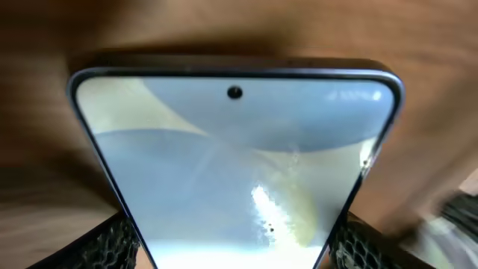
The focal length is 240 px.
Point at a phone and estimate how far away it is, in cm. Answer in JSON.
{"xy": [236, 139], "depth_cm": 5.8}
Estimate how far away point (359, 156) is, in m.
0.06
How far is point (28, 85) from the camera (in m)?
0.06
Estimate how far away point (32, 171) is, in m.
0.07
